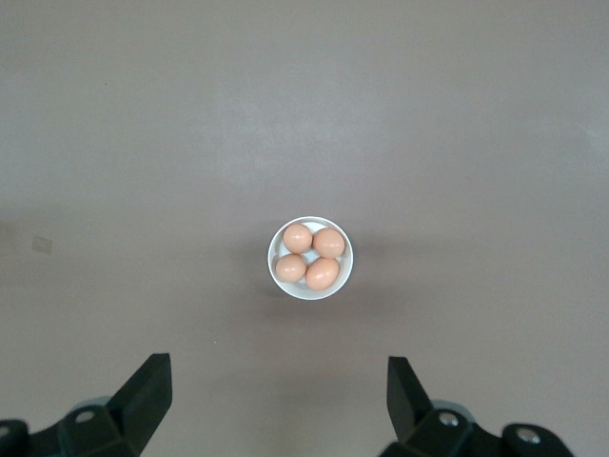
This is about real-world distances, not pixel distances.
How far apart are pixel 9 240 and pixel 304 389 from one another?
0.52 meters

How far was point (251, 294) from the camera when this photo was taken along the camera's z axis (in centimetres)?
57.5

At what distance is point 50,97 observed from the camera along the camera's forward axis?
534 millimetres

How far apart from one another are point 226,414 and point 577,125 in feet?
2.32

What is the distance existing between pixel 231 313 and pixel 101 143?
0.32 meters

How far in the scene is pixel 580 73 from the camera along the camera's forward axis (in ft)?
1.76

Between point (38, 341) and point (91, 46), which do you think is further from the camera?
point (38, 341)

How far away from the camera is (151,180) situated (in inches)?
21.69

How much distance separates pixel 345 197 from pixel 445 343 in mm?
284

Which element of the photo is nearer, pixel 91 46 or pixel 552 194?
pixel 91 46

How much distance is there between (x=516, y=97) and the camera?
0.54 meters

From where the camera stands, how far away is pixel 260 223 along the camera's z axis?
0.56 metres

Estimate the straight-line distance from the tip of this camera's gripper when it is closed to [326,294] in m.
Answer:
0.37

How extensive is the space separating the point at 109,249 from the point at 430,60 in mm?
558

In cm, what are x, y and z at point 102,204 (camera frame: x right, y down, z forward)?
(-31.0, -3.9, 55.5)

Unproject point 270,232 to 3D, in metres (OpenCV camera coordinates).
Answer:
(-0.055, 0.004, 0.563)

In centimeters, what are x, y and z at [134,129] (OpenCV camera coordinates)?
(-25.5, -14.9, 54.1)

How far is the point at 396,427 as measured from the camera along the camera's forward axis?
132 millimetres

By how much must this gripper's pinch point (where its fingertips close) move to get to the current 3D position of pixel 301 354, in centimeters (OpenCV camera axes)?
(0.2, 14.0, 42.5)

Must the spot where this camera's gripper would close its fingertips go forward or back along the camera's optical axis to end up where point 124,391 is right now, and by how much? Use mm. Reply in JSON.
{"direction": "back", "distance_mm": 44}

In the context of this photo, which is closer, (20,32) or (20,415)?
(20,32)

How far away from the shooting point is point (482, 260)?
0.57 m

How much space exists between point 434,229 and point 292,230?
222 millimetres

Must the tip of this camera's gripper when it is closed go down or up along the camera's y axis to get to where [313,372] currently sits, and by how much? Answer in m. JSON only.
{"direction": "down", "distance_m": 0.171}

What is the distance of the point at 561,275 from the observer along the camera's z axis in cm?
57.6
